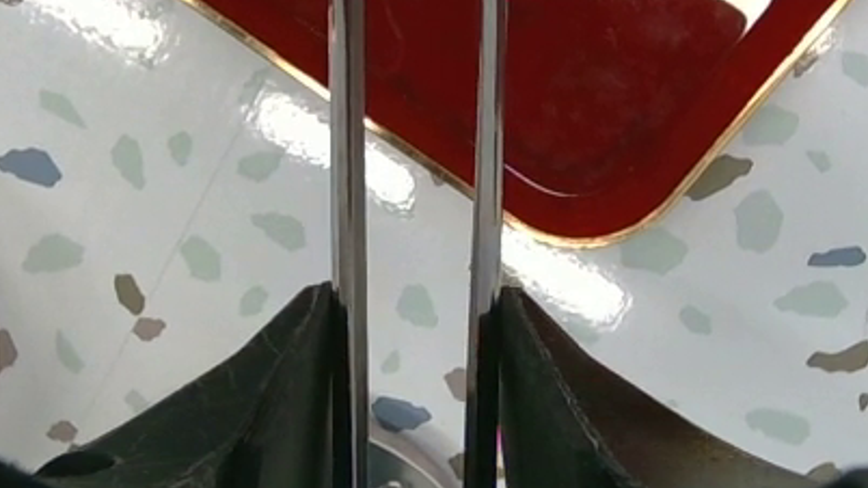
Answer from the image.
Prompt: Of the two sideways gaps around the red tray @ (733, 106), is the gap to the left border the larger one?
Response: yes

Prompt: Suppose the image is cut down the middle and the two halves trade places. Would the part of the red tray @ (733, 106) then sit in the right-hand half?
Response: no

